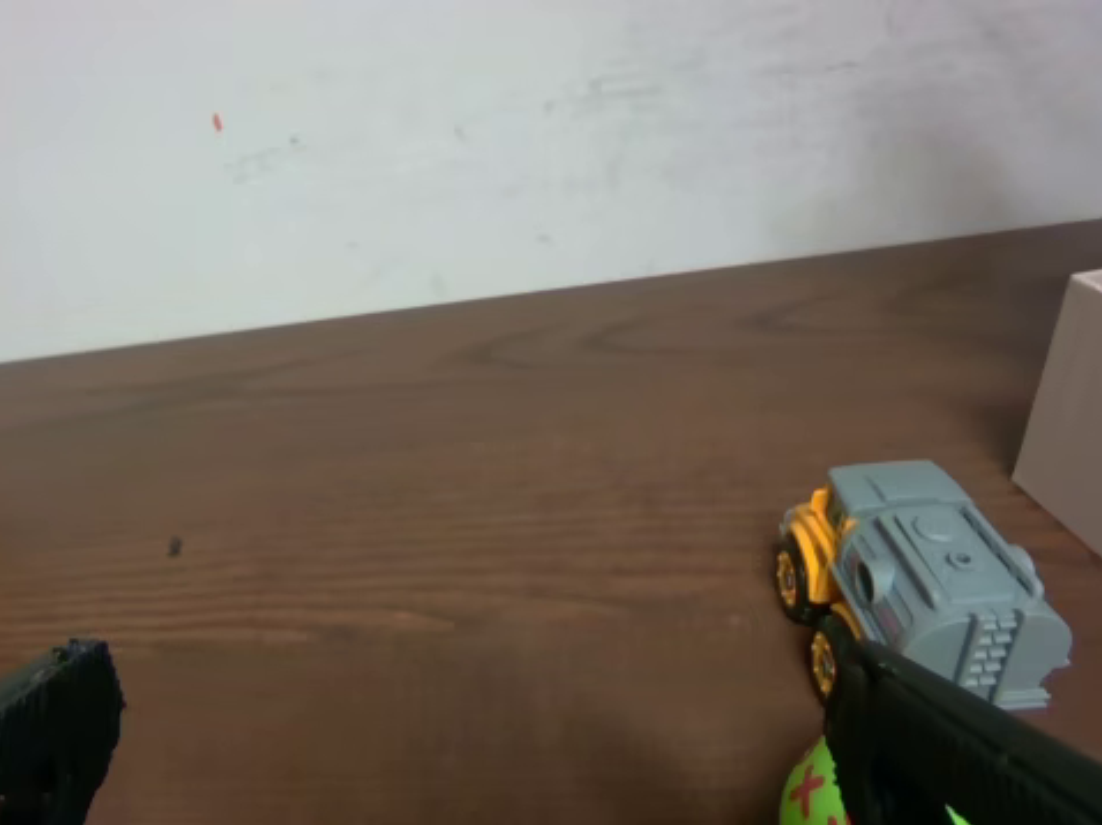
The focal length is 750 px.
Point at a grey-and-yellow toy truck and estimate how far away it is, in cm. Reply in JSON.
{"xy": [902, 574], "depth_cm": 22.6}
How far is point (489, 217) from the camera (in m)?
0.57
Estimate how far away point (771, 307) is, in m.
0.52
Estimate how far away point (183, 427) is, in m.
0.50
